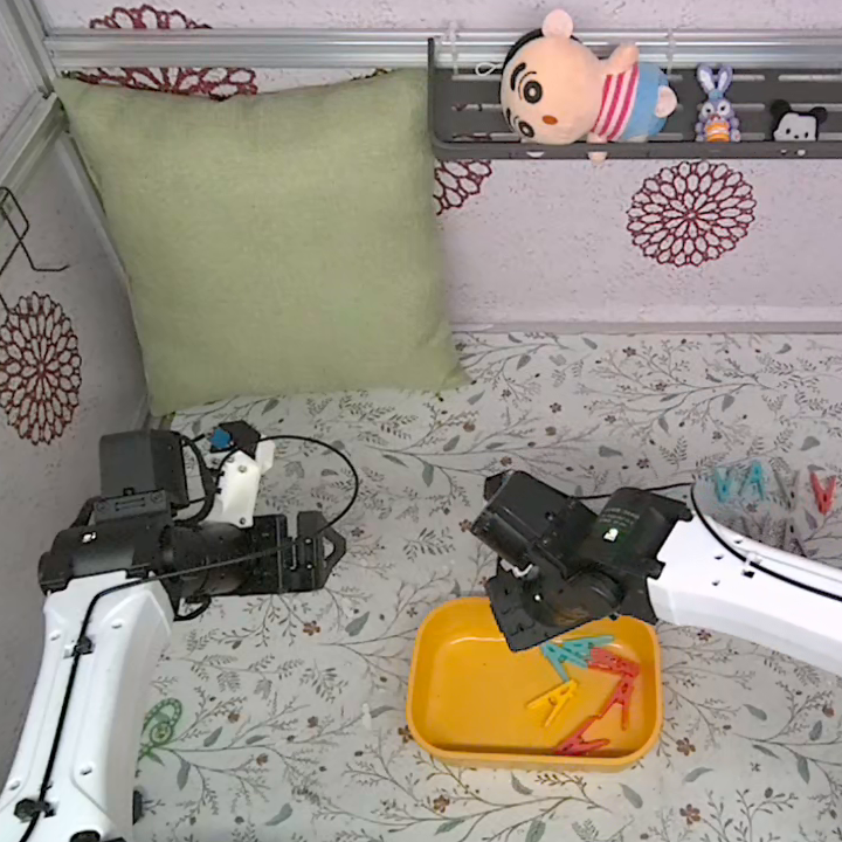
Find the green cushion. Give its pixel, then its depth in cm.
(330, 199), 96.7 cm
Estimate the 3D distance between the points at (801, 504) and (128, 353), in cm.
87.6
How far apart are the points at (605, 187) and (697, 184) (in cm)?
11.9
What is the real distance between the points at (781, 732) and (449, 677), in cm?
34.5
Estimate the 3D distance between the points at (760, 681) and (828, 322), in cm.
58.8
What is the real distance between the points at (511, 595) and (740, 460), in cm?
47.3
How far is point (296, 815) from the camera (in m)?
0.832
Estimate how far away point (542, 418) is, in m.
1.148
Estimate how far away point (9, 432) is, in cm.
92.9
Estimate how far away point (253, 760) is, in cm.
86.3
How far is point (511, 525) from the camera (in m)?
0.637
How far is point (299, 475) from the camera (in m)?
1.086
